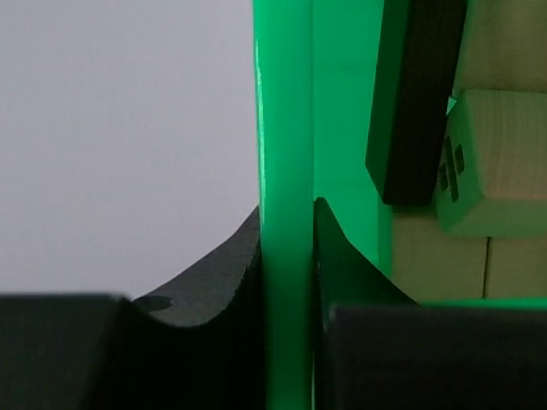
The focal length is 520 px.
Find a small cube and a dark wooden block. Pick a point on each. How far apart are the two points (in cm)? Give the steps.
Small cube: at (516, 175), depth: about 13.0 cm
Dark wooden block: at (421, 20), depth: about 13.4 cm
Difference in the image plane: about 4.6 cm
Depth difference = 13.4 - 13.0 = 0.4 cm
Total distance = sqrt(difference in the image plane^2 + depth difference^2) = sqrt(4.6^2 + 0.4^2) = 4.6 cm
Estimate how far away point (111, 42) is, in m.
0.429
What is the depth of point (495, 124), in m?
0.135
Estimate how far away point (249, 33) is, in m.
0.475
